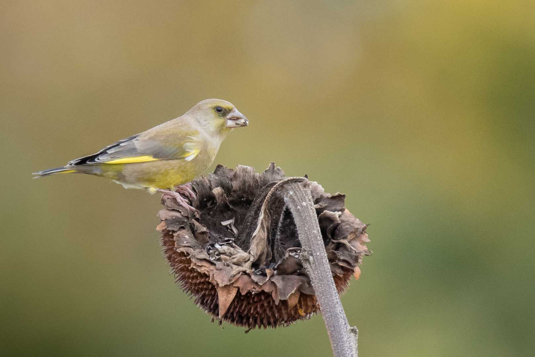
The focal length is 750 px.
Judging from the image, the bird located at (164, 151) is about 16 centimetres long.
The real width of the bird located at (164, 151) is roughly 6 centimetres.
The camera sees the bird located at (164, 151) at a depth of 53 centimetres.
